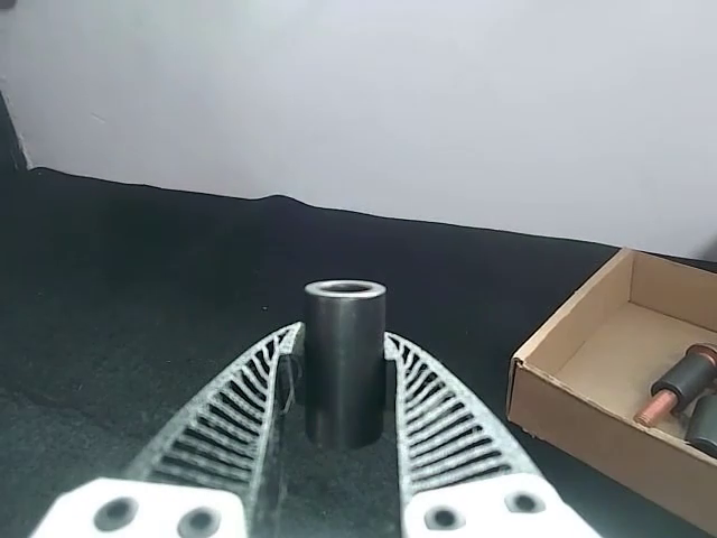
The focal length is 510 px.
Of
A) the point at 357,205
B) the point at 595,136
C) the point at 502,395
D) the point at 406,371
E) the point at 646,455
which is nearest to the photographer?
the point at 406,371

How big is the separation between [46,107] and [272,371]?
0.62 meters

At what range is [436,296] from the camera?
14.70 inches

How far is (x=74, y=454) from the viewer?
0.868ft

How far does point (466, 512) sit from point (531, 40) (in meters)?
0.38

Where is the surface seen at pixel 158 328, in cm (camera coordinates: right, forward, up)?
(-13.8, 36.0, -4.8)

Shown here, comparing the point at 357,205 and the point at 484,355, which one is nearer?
the point at 484,355

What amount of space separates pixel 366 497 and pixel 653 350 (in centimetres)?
19.3

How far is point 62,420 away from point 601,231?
40.6cm

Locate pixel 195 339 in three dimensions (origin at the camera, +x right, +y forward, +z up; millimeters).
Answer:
(-107, 346, -53)

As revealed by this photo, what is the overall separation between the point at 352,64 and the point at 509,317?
24.9cm

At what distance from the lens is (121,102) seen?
546 millimetres

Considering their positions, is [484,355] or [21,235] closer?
[484,355]

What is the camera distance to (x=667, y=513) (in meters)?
0.21

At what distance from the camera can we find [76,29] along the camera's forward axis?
0.52 m

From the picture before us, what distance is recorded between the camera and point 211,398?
9.8 cm

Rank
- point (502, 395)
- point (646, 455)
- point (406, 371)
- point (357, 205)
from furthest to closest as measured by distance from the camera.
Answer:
point (357, 205) > point (502, 395) > point (646, 455) > point (406, 371)

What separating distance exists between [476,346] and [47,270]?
376 millimetres

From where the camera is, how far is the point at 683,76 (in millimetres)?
350

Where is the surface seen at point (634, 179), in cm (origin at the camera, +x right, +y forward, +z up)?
(21.6, 39.3, 6.3)

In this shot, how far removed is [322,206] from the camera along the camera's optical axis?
51.3 cm

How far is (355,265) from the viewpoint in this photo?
422 millimetres

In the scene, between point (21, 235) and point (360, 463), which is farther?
point (21, 235)
